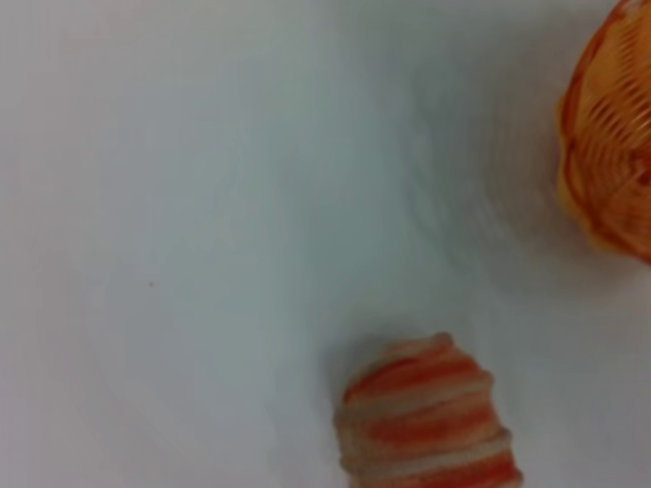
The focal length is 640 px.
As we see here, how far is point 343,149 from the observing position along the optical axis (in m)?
0.270

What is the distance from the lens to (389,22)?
0.959 feet

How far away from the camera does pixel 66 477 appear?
22.1cm

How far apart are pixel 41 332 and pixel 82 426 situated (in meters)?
0.036

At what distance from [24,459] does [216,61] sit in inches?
6.49

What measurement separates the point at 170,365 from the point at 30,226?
72 mm

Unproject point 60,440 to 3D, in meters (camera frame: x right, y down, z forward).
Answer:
(-0.091, 0.068, 0.223)

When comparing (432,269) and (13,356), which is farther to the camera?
(432,269)

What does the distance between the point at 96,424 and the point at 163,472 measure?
0.096 feet

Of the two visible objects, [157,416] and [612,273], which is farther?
[612,273]

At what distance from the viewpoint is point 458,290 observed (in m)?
0.269

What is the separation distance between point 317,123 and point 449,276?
0.085 metres

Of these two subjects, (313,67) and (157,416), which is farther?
(313,67)

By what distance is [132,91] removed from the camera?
253mm

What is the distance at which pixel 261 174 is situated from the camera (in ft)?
0.849

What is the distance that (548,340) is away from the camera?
27.4 centimetres

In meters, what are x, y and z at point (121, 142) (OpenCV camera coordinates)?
(-0.078, -0.039, 0.248)

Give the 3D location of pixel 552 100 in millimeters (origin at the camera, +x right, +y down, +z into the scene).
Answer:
(105, -67, 302)

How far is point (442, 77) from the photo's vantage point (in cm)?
29.2

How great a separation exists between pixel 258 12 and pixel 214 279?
0.116 metres

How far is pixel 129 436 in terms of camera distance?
0.228 m
